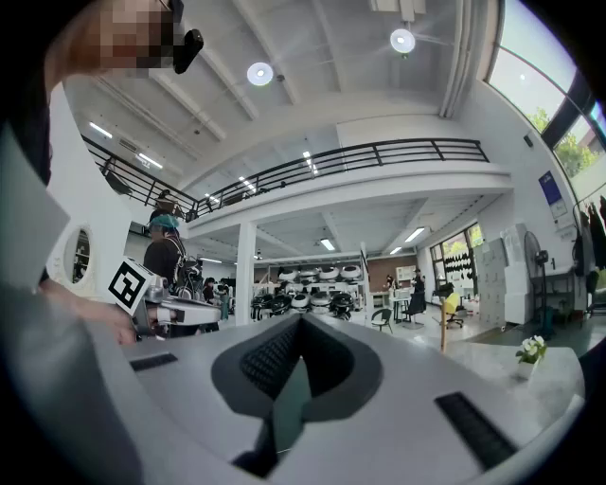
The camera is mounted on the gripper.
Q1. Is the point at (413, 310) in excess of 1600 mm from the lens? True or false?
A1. true

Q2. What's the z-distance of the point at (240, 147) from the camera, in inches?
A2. Its depth is about 146.3 in.

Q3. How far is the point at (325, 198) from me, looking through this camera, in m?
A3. It's roughly 2.212 m from the lens.

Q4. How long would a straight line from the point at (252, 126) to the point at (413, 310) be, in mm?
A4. That's roughly 7248 mm.

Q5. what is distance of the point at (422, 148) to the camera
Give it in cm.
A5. Roughly 202.0 cm from the viewpoint.

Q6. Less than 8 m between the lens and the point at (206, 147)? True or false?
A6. true

